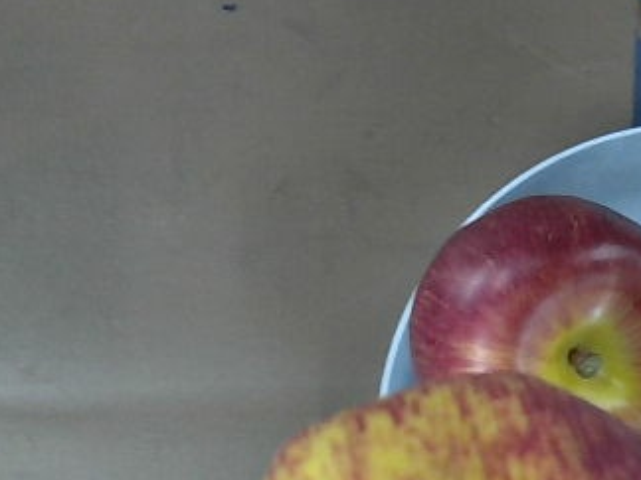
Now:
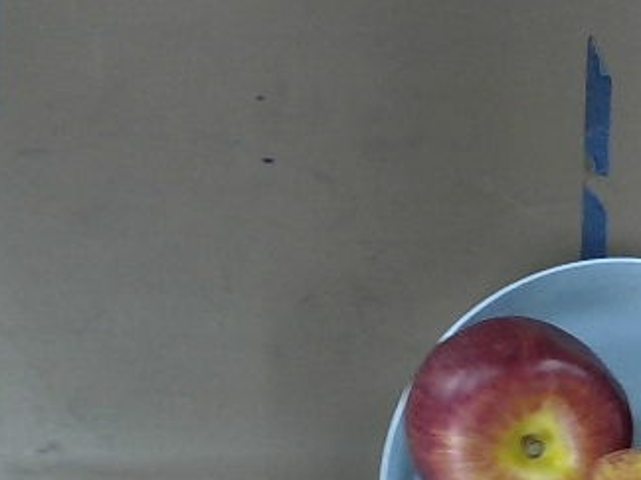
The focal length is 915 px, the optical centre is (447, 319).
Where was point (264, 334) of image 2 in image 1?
[226, 235]
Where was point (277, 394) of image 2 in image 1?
[245, 311]
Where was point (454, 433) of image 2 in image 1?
[480, 345]
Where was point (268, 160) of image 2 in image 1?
[229, 8]
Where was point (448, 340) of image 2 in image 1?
[468, 226]
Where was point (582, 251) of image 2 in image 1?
[635, 119]
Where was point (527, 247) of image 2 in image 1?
[561, 120]
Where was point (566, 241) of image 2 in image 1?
[614, 109]
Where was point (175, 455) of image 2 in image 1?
[115, 391]
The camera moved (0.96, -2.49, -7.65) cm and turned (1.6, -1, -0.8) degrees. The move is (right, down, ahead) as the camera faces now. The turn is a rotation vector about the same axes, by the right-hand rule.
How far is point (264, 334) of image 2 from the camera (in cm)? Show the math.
Same point in image 1: (226, 235)
Lens distortion: small
With the camera's turn undone = (226, 235) rotated by (-1.6, 1, 0.8) degrees = (244, 258)
Disparity in y = 258 - 334 = -76 px
Pixels from centre = 258 - 319 = -61 px
Depth = (focal length * move down - pixels from centre * move ahead) / disparity = (915 * (-2.49) - (-61) * (-7.65)) / (-76) = (-2278.35 - 466.65) / (-76) = -2745 / (-76) = 36.1 cm
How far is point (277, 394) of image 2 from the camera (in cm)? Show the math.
Same point in image 1: (245, 311)
Lens distortion: small
With the camera's turn undone = (245, 311) rotated by (-1.6, 1, 0.8) degrees = (262, 334)
Disparity in y = 334 - 394 = -60 px
Pixels from centre = 334 - 319 = 15 px
Depth = (focal length * move down - pixels from centre * move ahead) / disparity = (915 * (-2.49) - 15 * (-7.65)) / (-60) = (-2278.35 - (-114.75)) / (-60) = -2163.6 / (-60) = 36.1 cm
